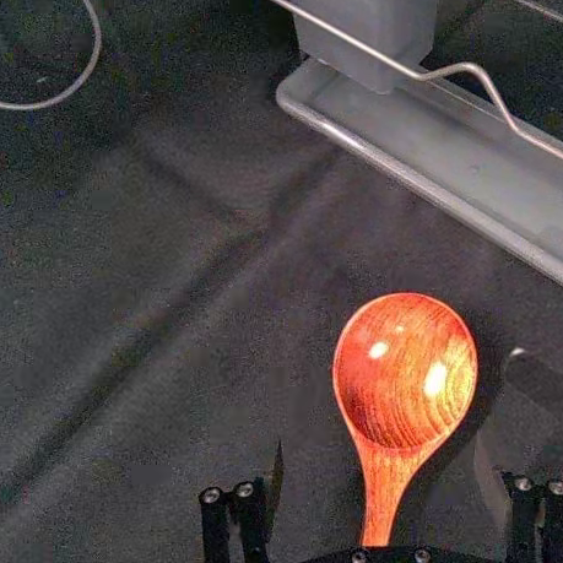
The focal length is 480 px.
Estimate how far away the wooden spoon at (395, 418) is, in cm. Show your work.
Real size ≈ 5.1 cm
Edges: (349, 427), (469, 405)
Apparent size = √((469 - 349)² + (427 - 405)²) = 122 px
Depth = focal length × real size / apparent size = 480 × 5.1 / 122 = 20.1 cm
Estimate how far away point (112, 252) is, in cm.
26.3
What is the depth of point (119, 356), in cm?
24.0
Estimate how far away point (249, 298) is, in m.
0.25
